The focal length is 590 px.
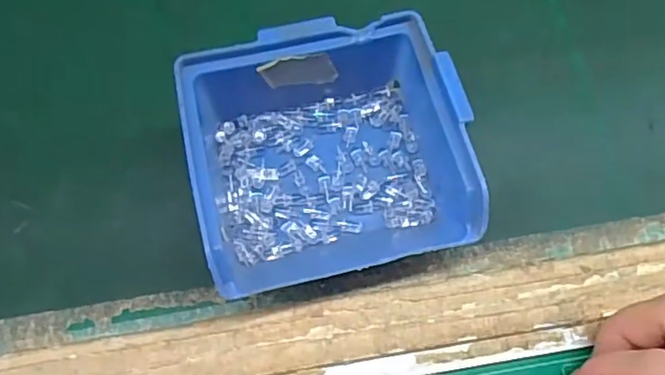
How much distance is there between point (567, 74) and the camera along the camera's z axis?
28.5 centimetres

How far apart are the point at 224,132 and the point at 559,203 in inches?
5.94

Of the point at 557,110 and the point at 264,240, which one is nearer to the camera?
the point at 264,240

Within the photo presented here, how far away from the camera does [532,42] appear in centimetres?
29.1

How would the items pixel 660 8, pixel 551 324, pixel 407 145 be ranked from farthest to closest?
pixel 660 8 → pixel 407 145 → pixel 551 324

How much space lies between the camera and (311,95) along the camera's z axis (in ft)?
0.898

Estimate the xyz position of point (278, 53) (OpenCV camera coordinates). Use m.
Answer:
(-0.021, -0.053, 0.238)

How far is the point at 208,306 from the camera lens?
0.791 feet

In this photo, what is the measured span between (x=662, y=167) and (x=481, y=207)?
0.110m

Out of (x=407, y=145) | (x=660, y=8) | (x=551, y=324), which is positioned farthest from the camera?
(x=660, y=8)

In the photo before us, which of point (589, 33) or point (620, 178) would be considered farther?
point (589, 33)

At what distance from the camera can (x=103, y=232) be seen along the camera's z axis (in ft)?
0.873

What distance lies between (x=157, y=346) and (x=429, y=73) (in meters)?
0.153

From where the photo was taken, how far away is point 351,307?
24.2cm

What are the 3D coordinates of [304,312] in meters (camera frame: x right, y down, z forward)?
(-0.011, 0.051, 0.242)

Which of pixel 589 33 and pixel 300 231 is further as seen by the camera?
pixel 589 33

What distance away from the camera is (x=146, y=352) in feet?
0.778

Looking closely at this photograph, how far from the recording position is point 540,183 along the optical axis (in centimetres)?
26.3

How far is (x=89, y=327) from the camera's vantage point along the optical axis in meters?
0.238

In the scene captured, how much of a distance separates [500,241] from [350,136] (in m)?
0.080

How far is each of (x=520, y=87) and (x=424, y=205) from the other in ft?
0.266

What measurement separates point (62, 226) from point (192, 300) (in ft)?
0.228

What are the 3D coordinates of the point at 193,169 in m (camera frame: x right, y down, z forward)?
(-0.049, -0.007, 0.213)
